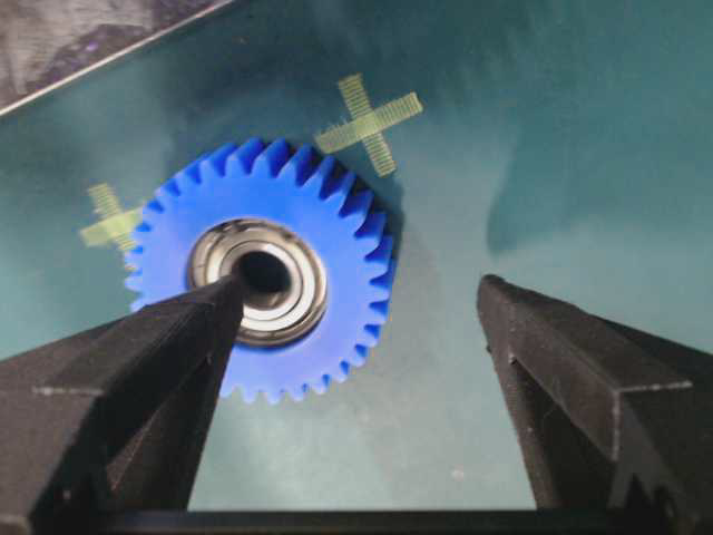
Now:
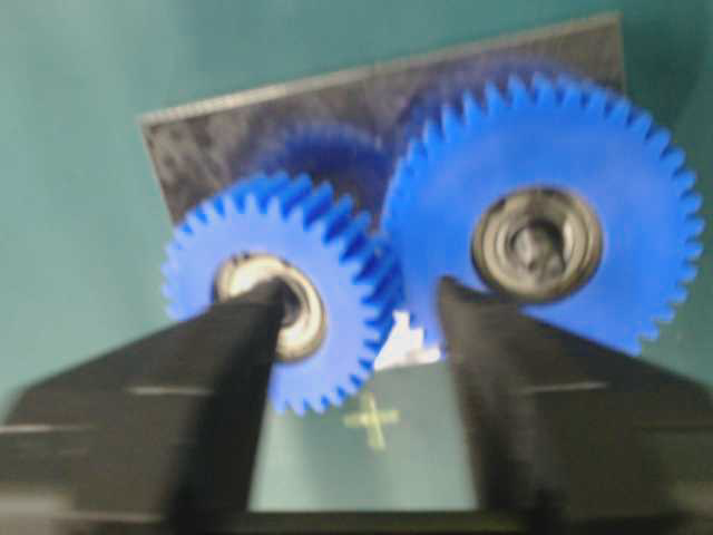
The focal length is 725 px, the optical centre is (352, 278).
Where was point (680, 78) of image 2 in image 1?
out of view
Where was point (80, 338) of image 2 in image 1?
out of view
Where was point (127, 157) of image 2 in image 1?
out of view
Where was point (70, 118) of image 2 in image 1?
out of view
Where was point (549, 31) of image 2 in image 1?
out of view
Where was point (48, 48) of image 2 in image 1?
out of view
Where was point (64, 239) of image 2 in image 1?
out of view
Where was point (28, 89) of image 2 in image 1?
out of view
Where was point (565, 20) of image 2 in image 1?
out of view
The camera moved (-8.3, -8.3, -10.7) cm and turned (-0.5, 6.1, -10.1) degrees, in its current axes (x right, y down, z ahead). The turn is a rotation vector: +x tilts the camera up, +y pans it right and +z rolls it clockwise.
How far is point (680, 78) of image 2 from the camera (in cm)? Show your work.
Same point in image 1: out of view, so can't triangulate
Estimated depth ≈ 22.5 cm
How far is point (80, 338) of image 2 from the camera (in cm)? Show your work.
Same point in image 1: out of view, so can't triangulate
Estimated depth ≈ 28.1 cm
